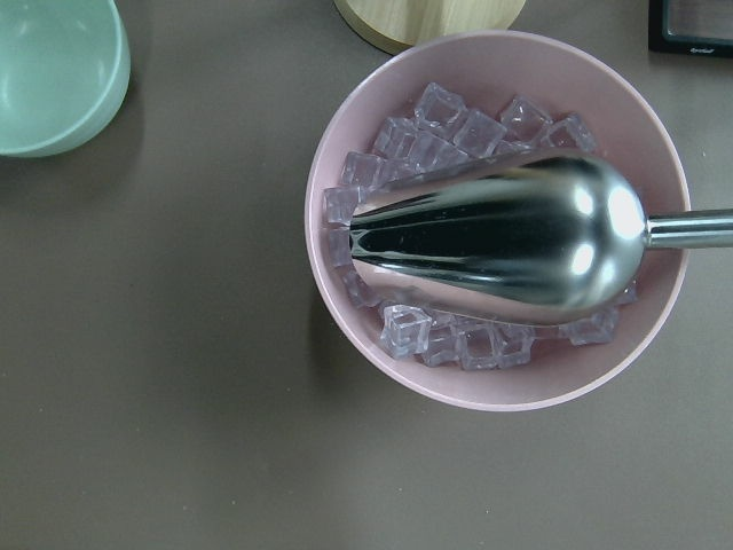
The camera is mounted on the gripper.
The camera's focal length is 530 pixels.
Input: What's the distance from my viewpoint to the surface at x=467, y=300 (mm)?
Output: 282 millimeters
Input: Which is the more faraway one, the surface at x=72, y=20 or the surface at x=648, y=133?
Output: the surface at x=72, y=20
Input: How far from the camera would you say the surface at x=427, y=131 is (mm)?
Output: 317 millimeters
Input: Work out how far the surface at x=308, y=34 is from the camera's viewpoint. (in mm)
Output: 384 millimeters
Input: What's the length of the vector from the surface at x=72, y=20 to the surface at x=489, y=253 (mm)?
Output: 334 millimeters
